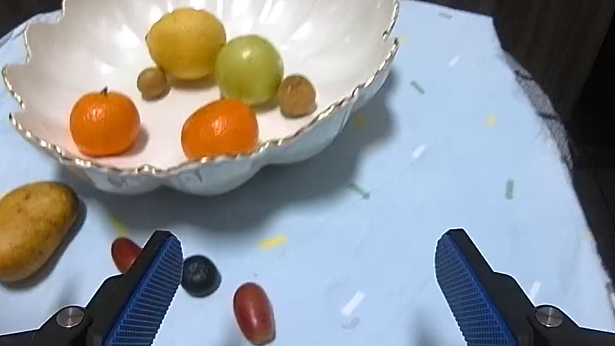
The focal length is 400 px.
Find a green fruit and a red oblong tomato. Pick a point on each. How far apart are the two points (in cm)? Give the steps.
Green fruit: pixel (249, 67), depth ≈ 25.9 cm
Red oblong tomato: pixel (253, 310), depth ≈ 16.9 cm
Offset in the image plane ≈ 12.3 cm
Depth offset = 25.9 - 16.9 = 9.0 cm
Distance = √(offset in the image plane² + depth offset²) = √(12.3² + 9.0²) = 15.2 cm
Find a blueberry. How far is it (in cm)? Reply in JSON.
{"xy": [203, 278], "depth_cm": 18.4}
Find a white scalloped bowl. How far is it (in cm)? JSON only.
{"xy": [321, 17], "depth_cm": 33.4}
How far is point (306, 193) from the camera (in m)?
0.234
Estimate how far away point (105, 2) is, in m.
0.325
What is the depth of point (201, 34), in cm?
27.4
